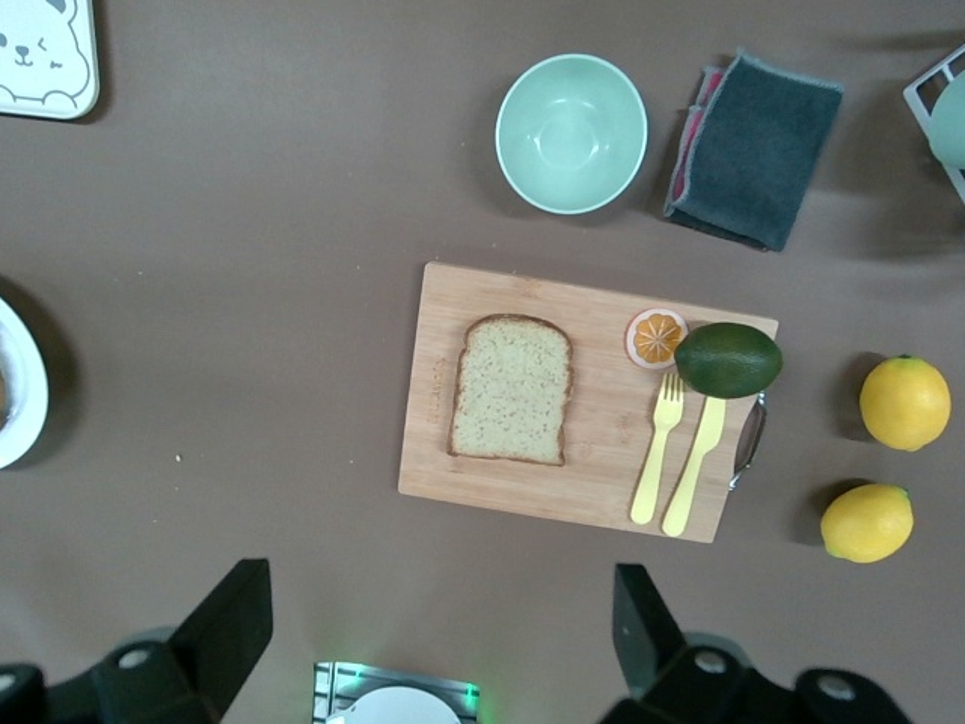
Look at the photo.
Q1. right or left: the orange slice near column 655, row 332 position relative to gripper in the photo?
A1. right

Q2. Determine whether the wooden cutting board near column 588, row 490 lies to the right or left of the gripper in image coordinates.
A2. right

Q3. Down or up in the picture: which way must the orange slice near column 655, row 332 go to end up at the wooden cutting board near column 588, row 490?
A3. down

